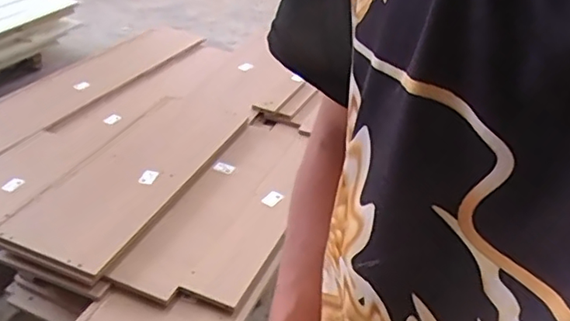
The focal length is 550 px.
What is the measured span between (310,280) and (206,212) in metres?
1.049

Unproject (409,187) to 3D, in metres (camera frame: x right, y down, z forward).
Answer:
(0.056, 0.012, 0.250)

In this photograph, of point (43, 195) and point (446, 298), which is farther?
point (43, 195)

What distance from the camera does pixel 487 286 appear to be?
0.238m

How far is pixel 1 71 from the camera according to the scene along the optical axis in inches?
91.98

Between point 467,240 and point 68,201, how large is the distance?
4.474ft

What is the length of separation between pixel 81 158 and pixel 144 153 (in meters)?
0.179

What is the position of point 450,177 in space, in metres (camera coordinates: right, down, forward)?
(0.071, 0.007, 0.238)

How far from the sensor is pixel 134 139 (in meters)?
1.673

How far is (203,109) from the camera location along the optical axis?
6.005ft

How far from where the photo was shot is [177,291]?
1.274m

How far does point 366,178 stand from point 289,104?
164.9 centimetres

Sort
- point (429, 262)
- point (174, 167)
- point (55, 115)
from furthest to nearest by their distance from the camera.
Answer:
point (55, 115)
point (174, 167)
point (429, 262)

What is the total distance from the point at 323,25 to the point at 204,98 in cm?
152.1

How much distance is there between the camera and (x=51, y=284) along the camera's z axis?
1.331m

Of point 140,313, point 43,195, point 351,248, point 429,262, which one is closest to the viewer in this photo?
point 429,262

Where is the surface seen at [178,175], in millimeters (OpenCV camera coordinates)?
(-304, 43, 1574)

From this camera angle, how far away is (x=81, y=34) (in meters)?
2.714

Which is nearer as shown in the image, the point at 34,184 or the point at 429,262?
the point at 429,262

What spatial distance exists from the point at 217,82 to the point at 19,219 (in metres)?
0.855

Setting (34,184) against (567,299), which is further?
(34,184)

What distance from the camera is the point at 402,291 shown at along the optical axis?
0.877 feet

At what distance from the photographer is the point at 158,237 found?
1373mm
